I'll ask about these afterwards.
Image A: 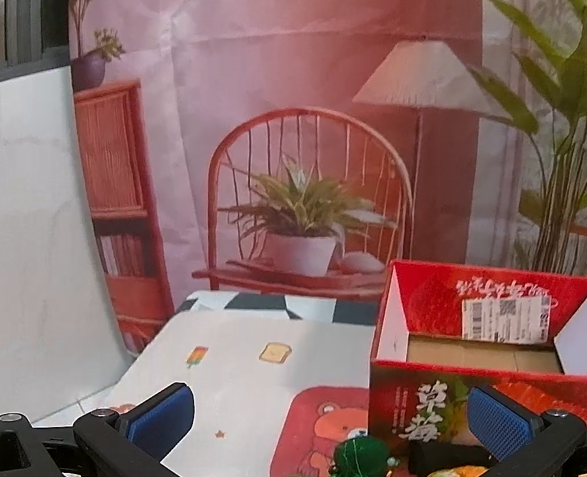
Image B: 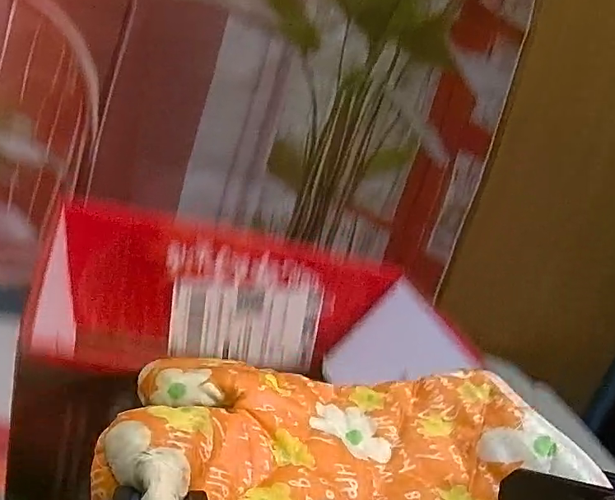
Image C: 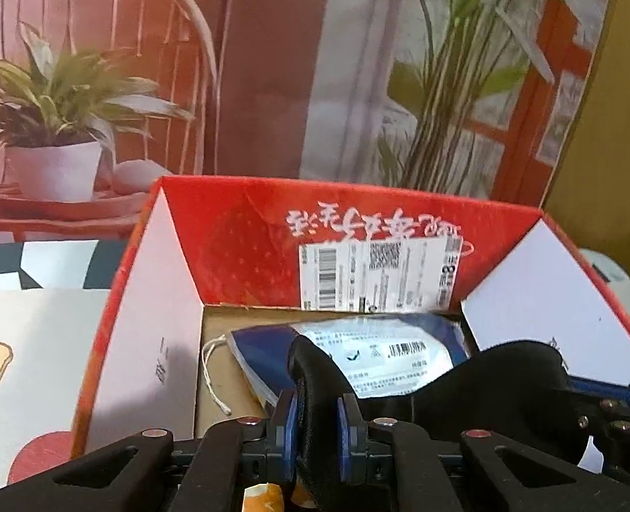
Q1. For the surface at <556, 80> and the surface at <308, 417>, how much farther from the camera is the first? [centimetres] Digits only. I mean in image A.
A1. 12.5

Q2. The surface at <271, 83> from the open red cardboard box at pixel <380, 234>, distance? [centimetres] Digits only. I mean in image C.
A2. 25.8

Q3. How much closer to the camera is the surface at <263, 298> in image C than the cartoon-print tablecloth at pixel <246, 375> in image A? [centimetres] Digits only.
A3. 20.9

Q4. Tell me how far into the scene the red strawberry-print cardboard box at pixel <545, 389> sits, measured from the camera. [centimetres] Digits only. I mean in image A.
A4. 31.4

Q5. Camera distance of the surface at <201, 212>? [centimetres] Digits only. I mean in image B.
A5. 72.0

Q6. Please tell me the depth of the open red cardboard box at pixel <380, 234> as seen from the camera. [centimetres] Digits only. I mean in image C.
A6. 30.9

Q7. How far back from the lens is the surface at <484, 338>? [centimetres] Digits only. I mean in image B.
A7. 85.5

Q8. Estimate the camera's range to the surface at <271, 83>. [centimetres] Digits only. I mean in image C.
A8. 46.4

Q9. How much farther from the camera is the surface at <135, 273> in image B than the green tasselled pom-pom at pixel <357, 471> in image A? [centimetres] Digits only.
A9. 12.2

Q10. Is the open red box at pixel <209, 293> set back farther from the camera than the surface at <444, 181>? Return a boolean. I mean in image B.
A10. False

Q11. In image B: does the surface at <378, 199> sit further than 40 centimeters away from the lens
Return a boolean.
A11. True

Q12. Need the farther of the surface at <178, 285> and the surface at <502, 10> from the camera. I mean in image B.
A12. surface at <502, 10>

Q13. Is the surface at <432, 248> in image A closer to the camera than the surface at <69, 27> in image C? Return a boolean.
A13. False

